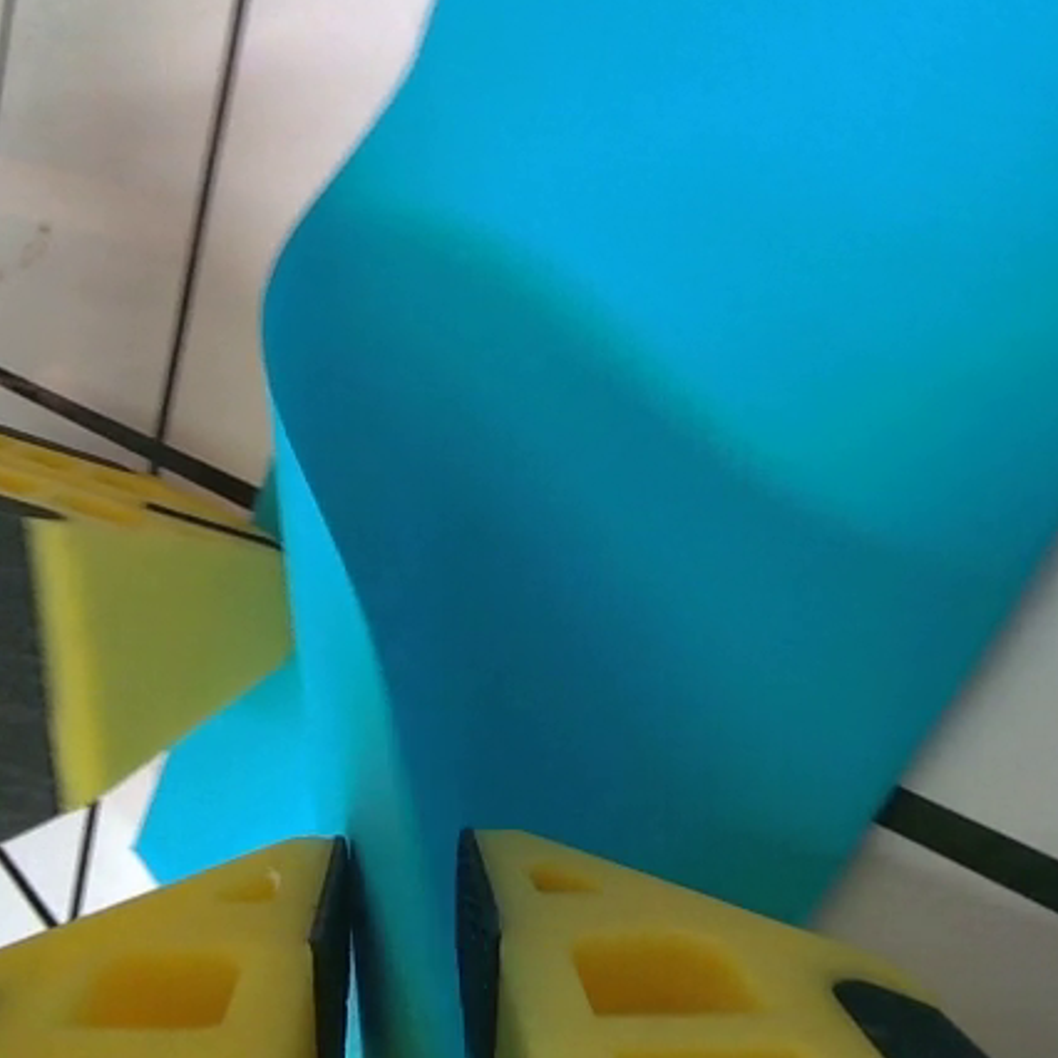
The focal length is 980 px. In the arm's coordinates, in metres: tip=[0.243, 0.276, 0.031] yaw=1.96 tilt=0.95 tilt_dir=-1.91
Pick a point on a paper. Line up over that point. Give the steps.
Paper: at (758, 413)
Going straight down, the gripper lands at: (406, 884)
Error right in the picture: about 0.028 m
Error up in the picture: about 0.044 m
Picture right, in the arm's axes = (cos(yaw), sin(yaw)) = (cos(1.96), sin(1.96)) = (-0.379, 0.925)
Picture up, in the arm's axes = (-sin(yaw), cos(yaw)) = (-0.925, -0.379)
Move = error right * picture right + error up * picture up = 0.028 * (-0.379, 0.925) + 0.044 * (-0.925, -0.379) = (-0.051, 0.009) m
Target = tip + move = (0.243, 0.276) + (-0.051, 0.009) = (0.192, 0.285) m
Distance to move = sqrt((-0.051)^2 + 0.009^2) = 0.052 m
Lined up before moving (within 0.02 m)? 0.052 >= 0.02, so no
